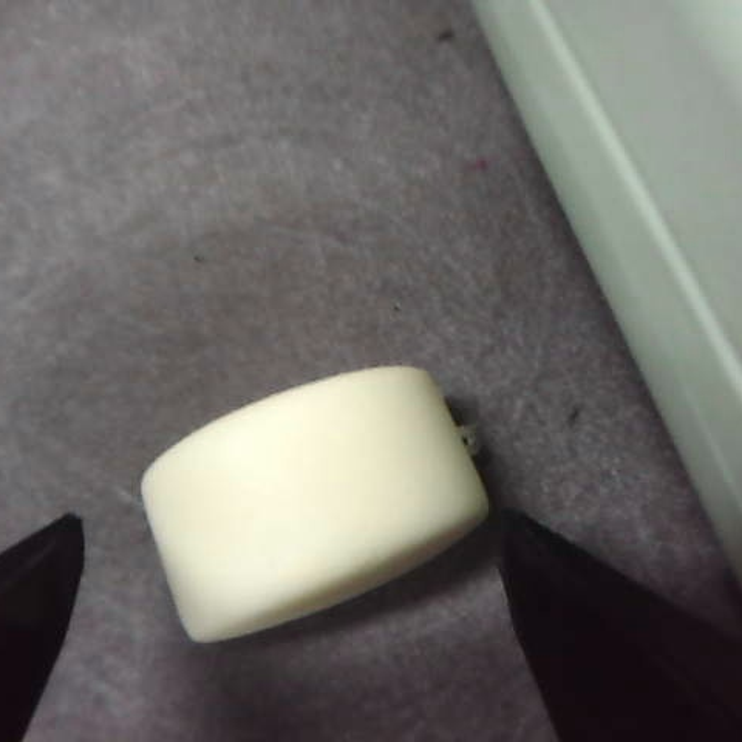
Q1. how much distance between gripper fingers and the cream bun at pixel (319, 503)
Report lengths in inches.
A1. 0.4 in

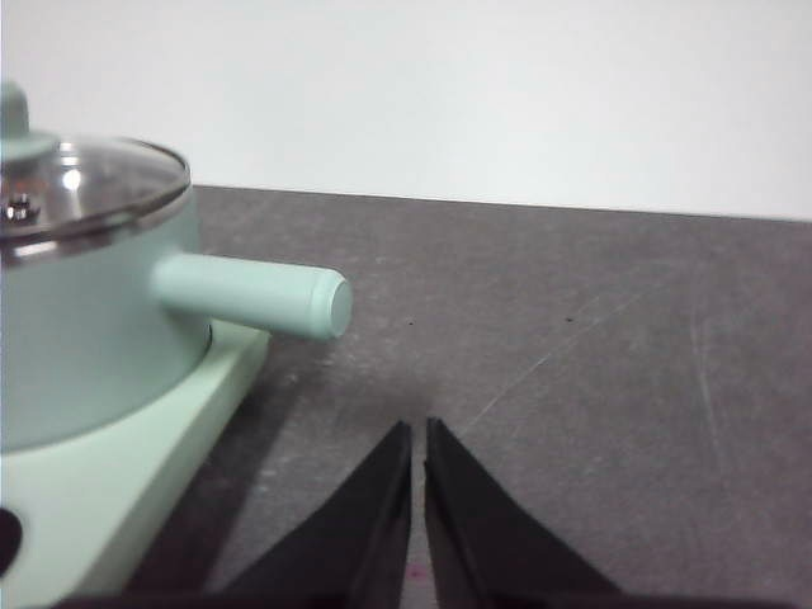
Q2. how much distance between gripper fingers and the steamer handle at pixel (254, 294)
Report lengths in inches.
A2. 5.6 in

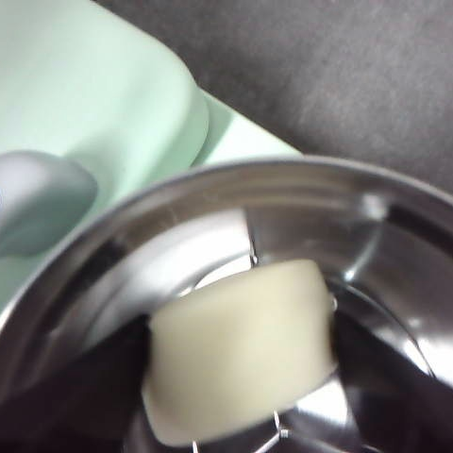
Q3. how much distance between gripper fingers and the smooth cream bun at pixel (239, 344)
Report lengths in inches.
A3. 0.6 in

